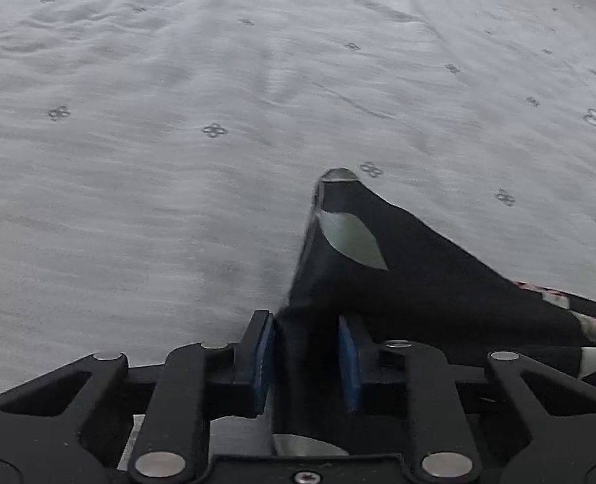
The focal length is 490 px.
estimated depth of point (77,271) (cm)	17.1
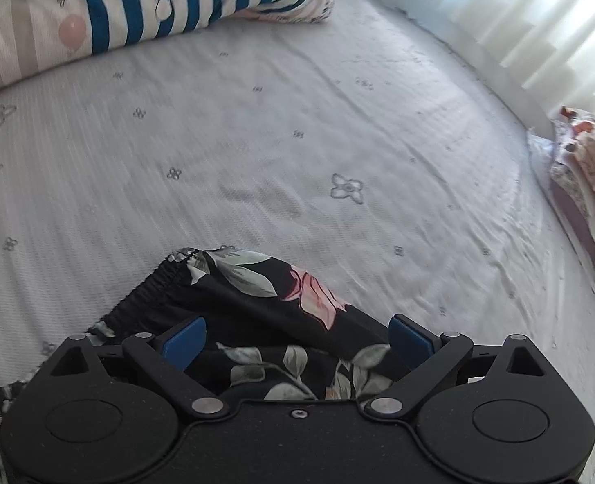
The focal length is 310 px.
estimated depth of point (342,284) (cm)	25.2
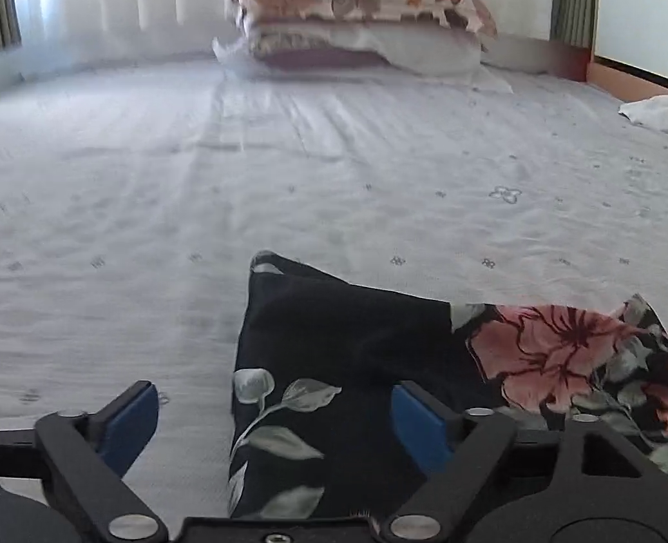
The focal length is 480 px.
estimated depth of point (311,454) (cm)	21.3
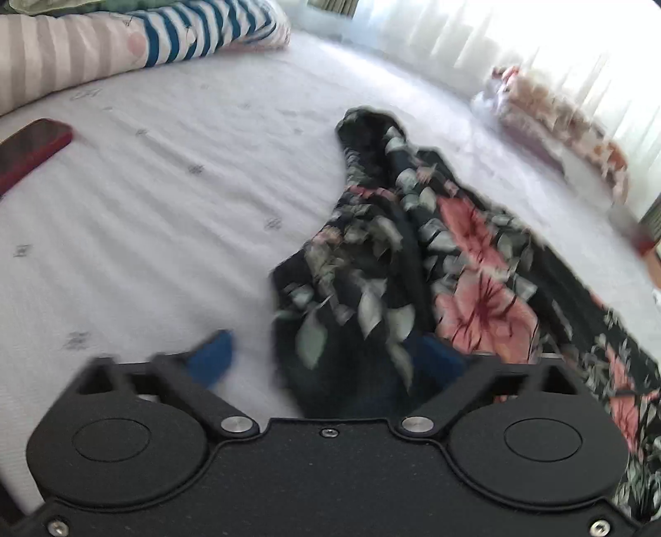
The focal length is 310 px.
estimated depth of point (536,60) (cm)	101.7
